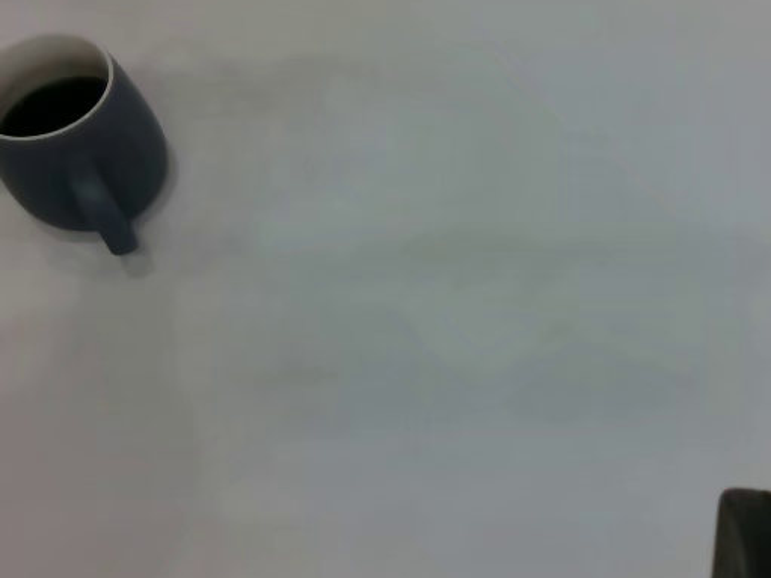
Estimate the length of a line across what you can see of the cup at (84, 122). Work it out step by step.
Actual size ≈ 10.8 cm
Opposite edges: (84, 39), (84, 231)
Apparent size = 231 - 39 = 192 px
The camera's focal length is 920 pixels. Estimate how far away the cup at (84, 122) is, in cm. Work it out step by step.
Depth = focal length * actual size / apparent size = 920 * 10.8 / 192 = 51.8 cm
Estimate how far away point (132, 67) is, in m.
0.615
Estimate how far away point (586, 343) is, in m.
0.518
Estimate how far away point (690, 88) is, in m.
0.611
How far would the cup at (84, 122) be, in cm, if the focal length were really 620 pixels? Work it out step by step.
Depth = focal length * actual size / apparent size = 620 * 10.8 / 192 = 34.9 cm
